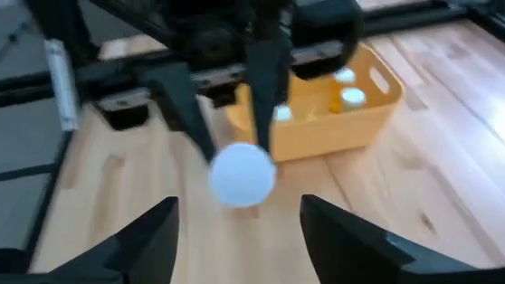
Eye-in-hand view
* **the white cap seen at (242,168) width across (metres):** 0.027
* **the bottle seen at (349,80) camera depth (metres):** 0.379
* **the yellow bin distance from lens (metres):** 0.332
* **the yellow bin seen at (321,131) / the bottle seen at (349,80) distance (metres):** 0.100
